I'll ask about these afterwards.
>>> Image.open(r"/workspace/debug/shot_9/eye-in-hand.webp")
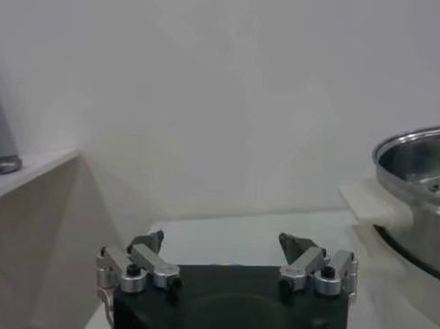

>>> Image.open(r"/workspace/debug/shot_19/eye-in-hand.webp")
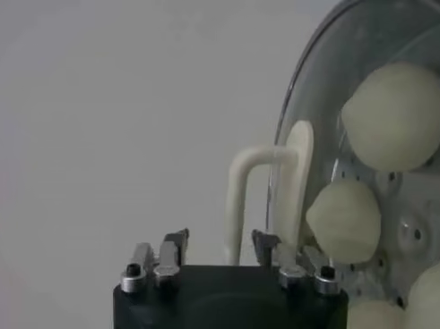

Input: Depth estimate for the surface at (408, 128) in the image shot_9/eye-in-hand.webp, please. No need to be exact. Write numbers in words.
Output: fifty-nine centimetres
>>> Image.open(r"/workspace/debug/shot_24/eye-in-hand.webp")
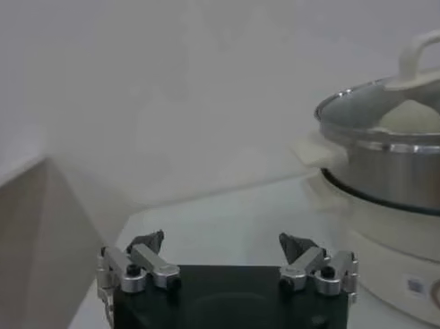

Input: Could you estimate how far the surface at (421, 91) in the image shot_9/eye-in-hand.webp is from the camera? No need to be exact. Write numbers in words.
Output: fifty-seven centimetres
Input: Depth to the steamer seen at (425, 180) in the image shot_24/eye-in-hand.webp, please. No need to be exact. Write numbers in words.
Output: twenty-five centimetres
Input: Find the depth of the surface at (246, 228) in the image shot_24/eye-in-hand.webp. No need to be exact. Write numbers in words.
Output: fifty-four centimetres
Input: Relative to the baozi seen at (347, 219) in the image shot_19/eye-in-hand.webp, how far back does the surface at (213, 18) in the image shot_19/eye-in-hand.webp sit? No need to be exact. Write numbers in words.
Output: twenty-five centimetres
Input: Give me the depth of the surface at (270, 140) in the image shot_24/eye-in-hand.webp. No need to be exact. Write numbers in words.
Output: sixty-nine centimetres
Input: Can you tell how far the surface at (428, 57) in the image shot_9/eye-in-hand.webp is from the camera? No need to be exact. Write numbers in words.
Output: fifty-six centimetres
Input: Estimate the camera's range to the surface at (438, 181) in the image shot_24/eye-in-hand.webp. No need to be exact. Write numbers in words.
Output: twenty-four centimetres
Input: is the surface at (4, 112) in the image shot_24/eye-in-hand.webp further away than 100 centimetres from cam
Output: no
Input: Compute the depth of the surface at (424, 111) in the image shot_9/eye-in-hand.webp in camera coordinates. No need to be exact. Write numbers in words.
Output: fifty-eight centimetres
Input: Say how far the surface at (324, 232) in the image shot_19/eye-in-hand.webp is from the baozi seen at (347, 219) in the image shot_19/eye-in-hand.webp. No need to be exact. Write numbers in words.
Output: three centimetres
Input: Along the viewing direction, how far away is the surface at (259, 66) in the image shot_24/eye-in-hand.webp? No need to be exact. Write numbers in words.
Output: sixty-four centimetres
